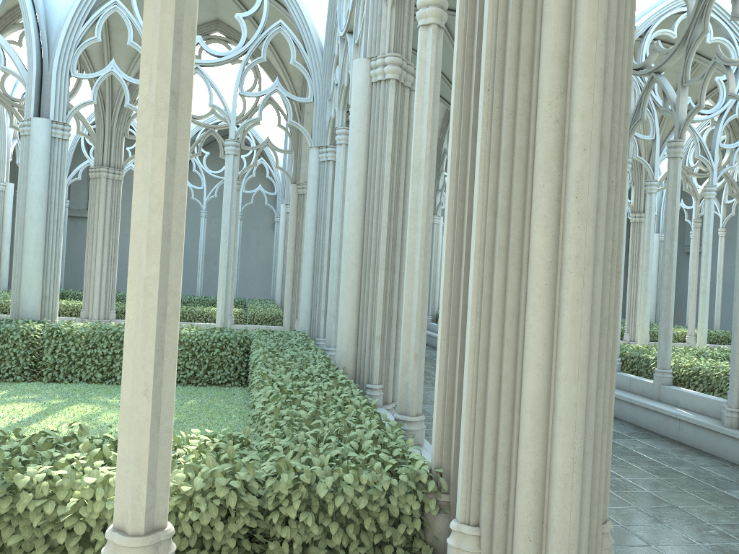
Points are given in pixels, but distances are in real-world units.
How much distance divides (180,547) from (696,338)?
60.1 feet

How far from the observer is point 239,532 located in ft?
9.86

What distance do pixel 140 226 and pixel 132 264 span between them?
0.50 feet

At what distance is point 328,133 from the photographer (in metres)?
10.8

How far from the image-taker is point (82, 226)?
2655 cm

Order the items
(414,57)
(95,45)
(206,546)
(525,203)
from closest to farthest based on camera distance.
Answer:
(525,203), (206,546), (95,45), (414,57)

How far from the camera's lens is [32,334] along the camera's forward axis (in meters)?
9.22

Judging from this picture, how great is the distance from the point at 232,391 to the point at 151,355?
7.20m

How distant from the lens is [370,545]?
3.05 meters

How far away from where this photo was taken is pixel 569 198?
257cm

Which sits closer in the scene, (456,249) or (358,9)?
(456,249)

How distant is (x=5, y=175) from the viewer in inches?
729

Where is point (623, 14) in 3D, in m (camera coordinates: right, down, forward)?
(1.10, -1.14, 2.77)

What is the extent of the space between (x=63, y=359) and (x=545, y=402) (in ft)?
27.8

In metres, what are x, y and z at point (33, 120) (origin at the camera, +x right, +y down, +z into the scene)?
(-5.23, -2.44, 9.96)

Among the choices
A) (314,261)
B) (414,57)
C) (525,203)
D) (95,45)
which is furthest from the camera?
(414,57)

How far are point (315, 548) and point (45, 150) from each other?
9139 mm

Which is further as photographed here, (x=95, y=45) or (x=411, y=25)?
(x=95, y=45)

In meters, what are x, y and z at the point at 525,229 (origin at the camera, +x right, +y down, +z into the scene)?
(0.65, -0.20, 2.67)

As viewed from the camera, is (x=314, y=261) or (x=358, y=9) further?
(x=314, y=261)

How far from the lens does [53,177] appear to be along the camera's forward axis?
33.5 ft

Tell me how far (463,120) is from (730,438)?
612 centimetres

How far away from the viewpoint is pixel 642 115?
10035 mm
